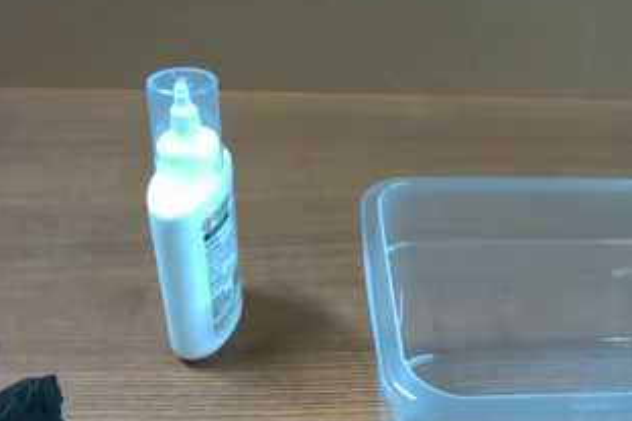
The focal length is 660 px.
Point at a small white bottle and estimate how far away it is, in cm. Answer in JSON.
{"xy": [192, 186], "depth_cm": 28.6}
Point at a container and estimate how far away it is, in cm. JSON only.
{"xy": [580, 295], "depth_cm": 33.8}
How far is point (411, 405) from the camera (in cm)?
19.9
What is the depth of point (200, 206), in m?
0.28
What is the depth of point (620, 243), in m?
0.32
